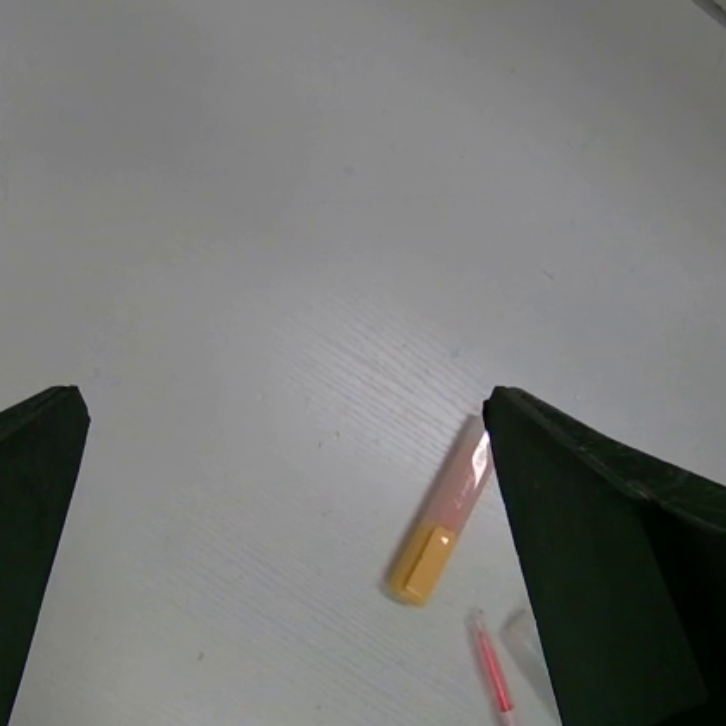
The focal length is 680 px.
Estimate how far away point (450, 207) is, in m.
0.434
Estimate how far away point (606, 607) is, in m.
0.094
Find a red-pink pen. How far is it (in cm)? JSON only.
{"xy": [494, 688], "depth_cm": 38.3}
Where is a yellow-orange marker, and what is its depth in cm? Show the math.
Position in the image: (442, 509)
Edge pixels: (400, 601), (484, 433)
Span in pixels = √((484 - 400)² + (601 - 433)²) = 188 px
Real span ≈ 10.9 cm
Depth = focal length · real span / span in pixels = 680 · 10.9 / 188 = 39.4 cm
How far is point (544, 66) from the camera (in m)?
0.475
